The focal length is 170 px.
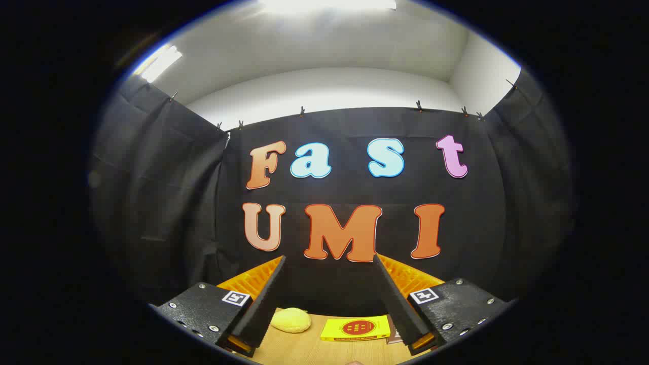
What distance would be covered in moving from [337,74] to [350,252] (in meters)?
1.841

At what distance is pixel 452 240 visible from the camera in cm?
57.8

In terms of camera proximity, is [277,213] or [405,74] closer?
[277,213]

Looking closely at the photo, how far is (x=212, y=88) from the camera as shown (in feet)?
5.239

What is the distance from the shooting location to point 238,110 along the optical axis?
4.812 ft

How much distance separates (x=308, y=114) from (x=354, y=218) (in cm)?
80.5

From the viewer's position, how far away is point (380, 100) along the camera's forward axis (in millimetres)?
1165

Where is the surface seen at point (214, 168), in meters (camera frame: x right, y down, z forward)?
(-0.867, -0.183, 1.024)

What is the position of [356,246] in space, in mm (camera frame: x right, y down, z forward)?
(116, 291, 691)

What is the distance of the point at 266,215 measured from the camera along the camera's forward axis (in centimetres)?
85.8

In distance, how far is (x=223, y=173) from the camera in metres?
1.054

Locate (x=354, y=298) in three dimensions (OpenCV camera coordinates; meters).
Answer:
(0.113, 0.587, 0.612)

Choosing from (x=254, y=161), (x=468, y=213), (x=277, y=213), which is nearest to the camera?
(x=468, y=213)

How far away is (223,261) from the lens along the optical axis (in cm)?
84.6

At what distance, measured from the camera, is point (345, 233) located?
2.361ft

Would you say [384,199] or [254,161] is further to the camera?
[254,161]

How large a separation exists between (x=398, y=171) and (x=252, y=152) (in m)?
0.922

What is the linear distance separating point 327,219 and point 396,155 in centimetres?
48.8

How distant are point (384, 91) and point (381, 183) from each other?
110.0 centimetres

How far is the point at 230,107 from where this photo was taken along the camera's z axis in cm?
153.0

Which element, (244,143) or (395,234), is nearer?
(395,234)

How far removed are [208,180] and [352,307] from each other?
1262mm

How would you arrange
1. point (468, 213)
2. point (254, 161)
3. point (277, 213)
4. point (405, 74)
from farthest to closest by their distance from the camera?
point (405, 74) → point (254, 161) → point (277, 213) → point (468, 213)
